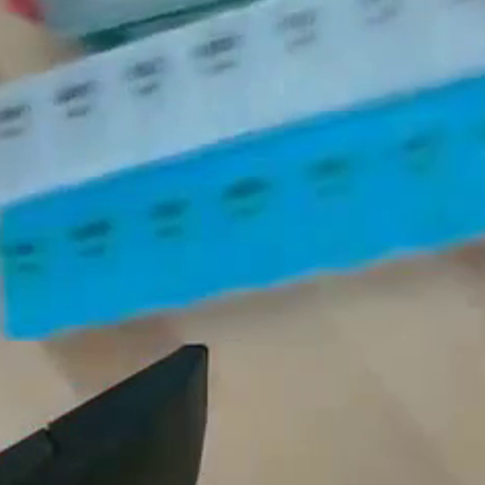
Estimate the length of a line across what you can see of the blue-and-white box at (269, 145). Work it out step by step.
Real span: about 8.7 cm
Edges: (239, 8), (300, 278)
Span in the image = sqrt((300 - 239)^2 + (278 - 8)^2) = 277 px
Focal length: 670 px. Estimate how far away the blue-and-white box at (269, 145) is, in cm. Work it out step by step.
Depth = focal length * real span / span in the image = 670 * 8.7 / 277 = 21.0 cm
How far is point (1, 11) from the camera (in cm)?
27.1
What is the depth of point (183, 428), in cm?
9.1
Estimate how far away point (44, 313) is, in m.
0.212
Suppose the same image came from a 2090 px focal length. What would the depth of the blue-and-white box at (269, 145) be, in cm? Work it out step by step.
Depth = focal length * real span / span in the image = 2090 * 8.7 / 277 = 65.6 cm
